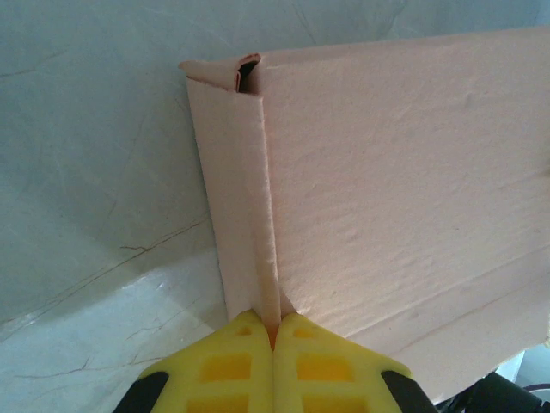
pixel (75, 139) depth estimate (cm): 8.1
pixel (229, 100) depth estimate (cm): 7.3
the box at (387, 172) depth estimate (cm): 9.9
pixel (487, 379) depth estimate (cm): 37.2
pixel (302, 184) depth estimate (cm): 8.4
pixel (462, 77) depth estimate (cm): 10.3
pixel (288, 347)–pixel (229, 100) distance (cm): 5.4
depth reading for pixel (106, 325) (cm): 10.0
